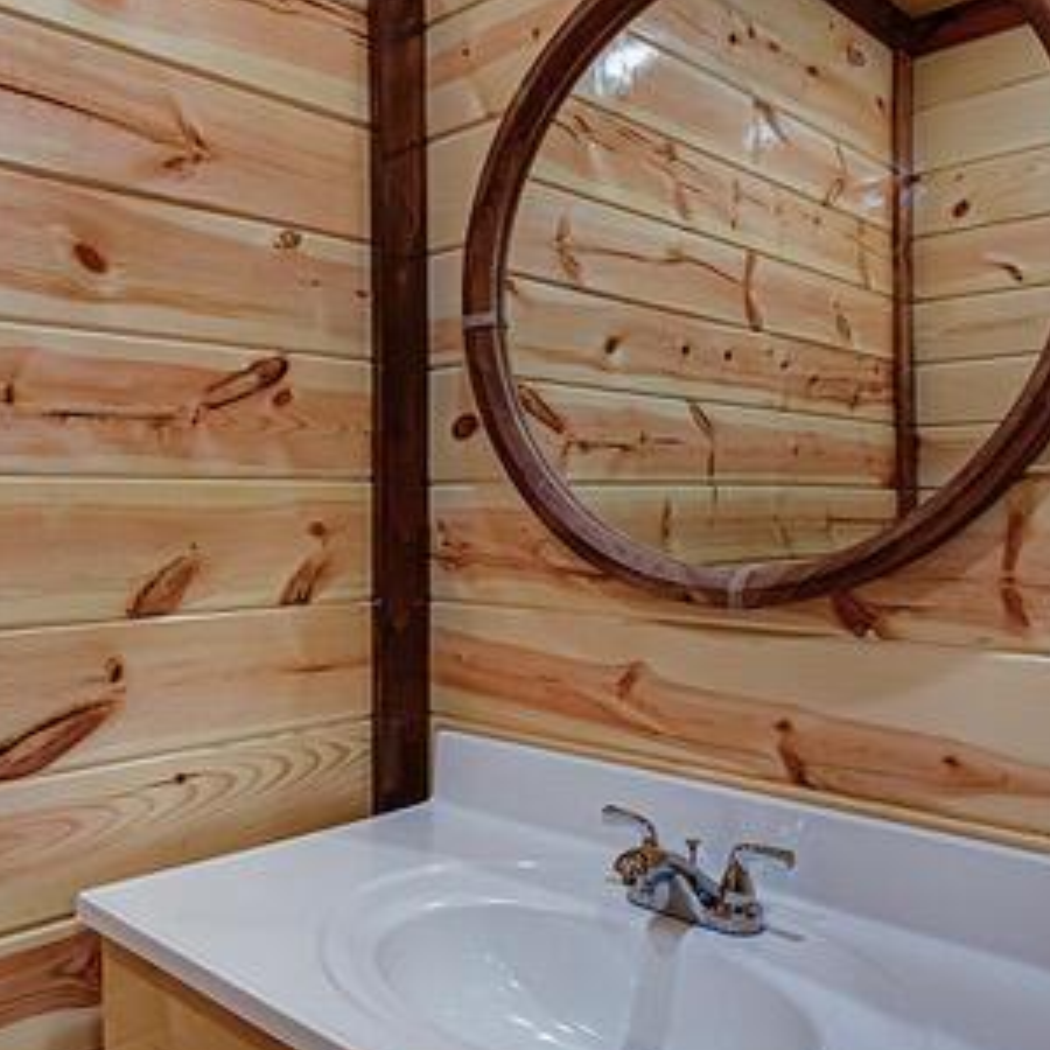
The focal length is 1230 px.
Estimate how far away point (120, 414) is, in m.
1.06
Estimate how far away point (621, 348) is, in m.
1.11
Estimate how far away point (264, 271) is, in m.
1.16
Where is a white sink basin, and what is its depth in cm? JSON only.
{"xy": [572, 988], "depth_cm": 98.8}
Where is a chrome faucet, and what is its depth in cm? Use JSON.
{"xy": [691, 880], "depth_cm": 95.6}
